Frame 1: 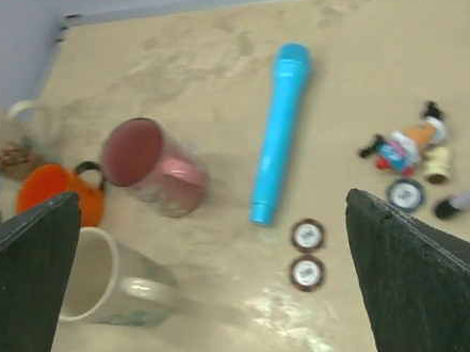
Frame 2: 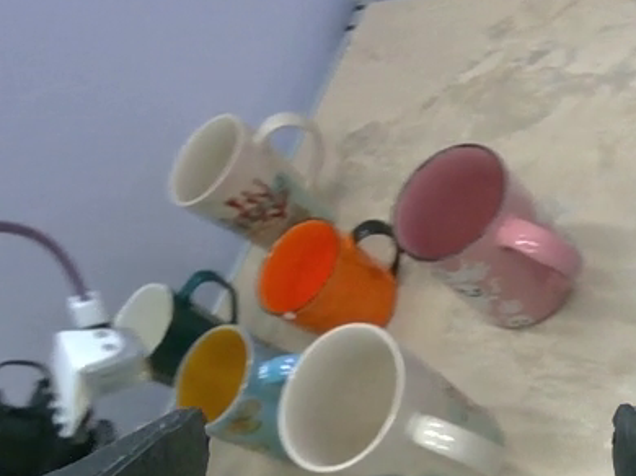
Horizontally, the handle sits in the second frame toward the right.
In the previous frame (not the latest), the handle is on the left.
